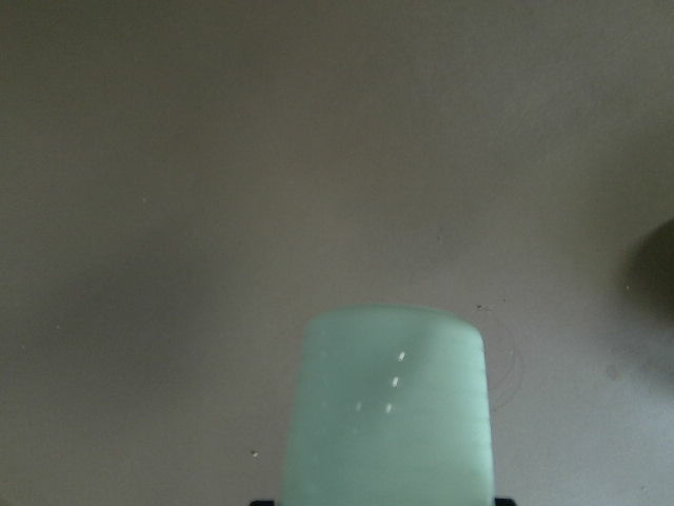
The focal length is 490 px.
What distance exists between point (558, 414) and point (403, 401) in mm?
267

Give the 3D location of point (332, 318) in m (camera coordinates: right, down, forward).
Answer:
(-0.002, 0.019, 0.139)

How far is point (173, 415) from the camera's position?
306 mm

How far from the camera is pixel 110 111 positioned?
26.4 cm

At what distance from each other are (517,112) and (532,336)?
14.5 centimetres

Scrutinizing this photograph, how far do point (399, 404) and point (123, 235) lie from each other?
214 millimetres

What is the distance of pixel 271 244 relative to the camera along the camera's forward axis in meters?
0.29

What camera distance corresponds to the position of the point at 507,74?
0.934 feet

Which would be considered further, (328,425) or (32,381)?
(32,381)

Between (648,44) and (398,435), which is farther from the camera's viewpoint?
(648,44)

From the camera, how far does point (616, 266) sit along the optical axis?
1.050 ft

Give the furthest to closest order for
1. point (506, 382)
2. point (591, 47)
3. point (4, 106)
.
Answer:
1. point (506, 382)
2. point (591, 47)
3. point (4, 106)

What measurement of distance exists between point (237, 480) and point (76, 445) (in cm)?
10.3

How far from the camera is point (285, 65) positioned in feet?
0.88

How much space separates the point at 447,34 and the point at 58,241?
9.83 inches

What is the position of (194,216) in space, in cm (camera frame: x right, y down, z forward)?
(-8.3, -2.0, 28.2)

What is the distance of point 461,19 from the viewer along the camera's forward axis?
27.5cm

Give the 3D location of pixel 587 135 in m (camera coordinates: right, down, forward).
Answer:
(0.153, -0.071, 0.298)

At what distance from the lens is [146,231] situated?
28.0 cm

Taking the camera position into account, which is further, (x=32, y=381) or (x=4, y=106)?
(x=32, y=381)

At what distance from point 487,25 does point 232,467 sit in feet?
1.03

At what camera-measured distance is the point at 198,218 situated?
282mm

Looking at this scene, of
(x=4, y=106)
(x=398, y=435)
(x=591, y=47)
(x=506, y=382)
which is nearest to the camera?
(x=398, y=435)
